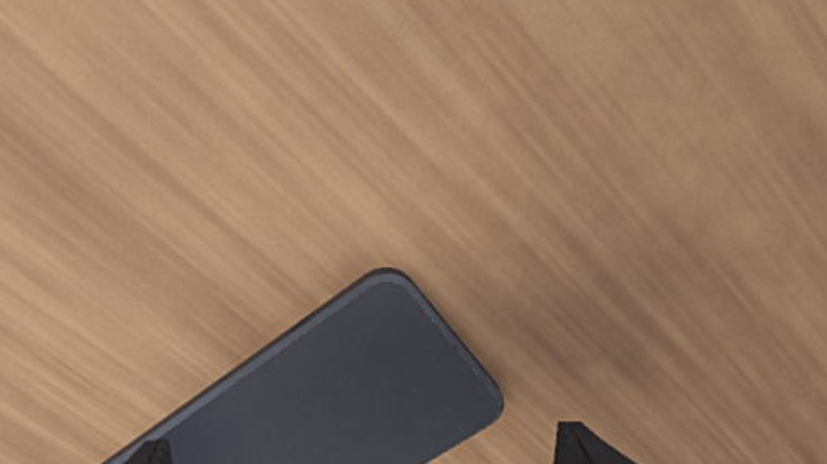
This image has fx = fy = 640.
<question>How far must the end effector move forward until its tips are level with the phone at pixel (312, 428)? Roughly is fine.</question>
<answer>Around 62 mm to go.</answer>
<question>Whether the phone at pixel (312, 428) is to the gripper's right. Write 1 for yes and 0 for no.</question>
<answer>0</answer>
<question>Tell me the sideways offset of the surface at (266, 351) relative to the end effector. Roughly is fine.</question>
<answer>28 mm left, more or less.</answer>
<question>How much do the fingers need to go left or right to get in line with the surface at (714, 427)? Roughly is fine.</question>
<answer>Roughly 128 mm right.</answer>
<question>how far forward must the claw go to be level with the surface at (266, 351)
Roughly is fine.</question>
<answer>63 mm ahead.</answer>
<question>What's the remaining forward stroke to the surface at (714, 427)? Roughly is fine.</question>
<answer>72 mm in the pointing direction.</answer>
